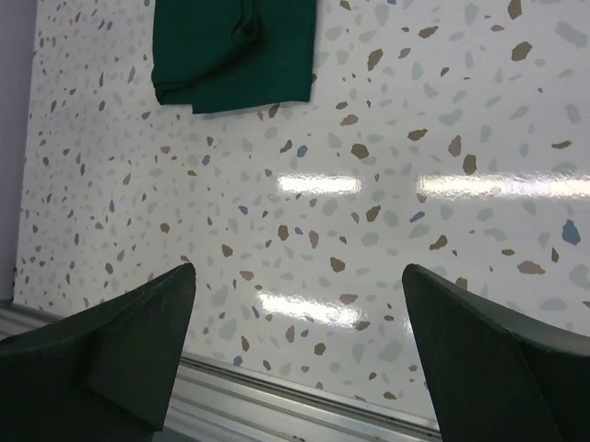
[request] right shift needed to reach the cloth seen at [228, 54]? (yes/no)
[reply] no
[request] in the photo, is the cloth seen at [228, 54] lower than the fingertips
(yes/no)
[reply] no
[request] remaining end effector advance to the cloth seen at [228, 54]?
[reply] 377 mm
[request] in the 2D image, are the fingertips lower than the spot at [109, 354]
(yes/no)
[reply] no
